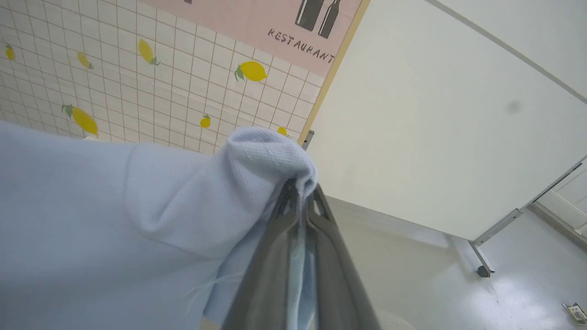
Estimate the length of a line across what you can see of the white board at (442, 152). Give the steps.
Real size ≈ 81.2 cm
Edges: (410, 220), (494, 44)
Size in pixels = √((494 − 410)² + (220 − 44)²) = 195 px
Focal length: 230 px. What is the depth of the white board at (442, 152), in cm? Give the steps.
Distance = focal length × real size / size in pixels = 230 × 81.2 / 195 = 95.8 cm
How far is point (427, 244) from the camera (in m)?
1.202
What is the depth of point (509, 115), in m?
0.822
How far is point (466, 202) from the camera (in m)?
1.078
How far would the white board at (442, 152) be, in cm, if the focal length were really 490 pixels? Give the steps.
Distance = focal length × real size / size in pixels = 490 × 81.2 / 195 = 204.0 cm
